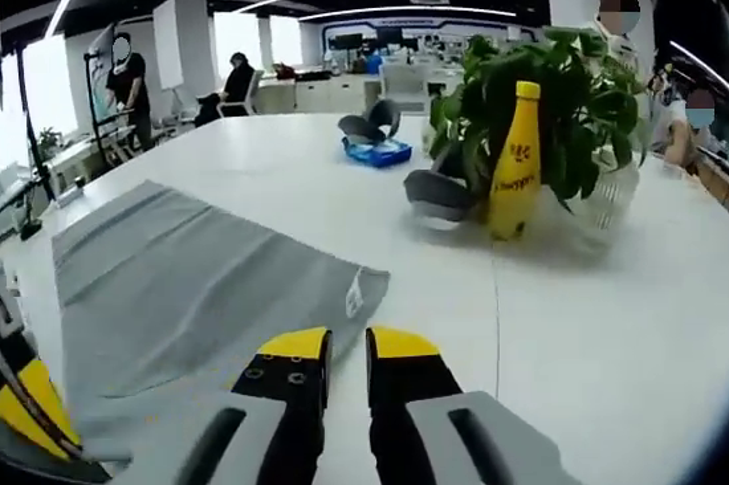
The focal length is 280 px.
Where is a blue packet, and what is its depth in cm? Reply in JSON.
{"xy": [387, 153], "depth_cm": 57.7}
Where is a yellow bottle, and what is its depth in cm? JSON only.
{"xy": [514, 191], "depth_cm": 29.1}
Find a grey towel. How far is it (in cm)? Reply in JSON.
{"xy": [175, 285], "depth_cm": 30.3}
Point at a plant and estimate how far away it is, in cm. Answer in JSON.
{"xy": [461, 119], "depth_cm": 38.8}
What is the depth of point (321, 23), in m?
5.845
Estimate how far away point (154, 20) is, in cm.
323.4
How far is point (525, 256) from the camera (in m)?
0.303
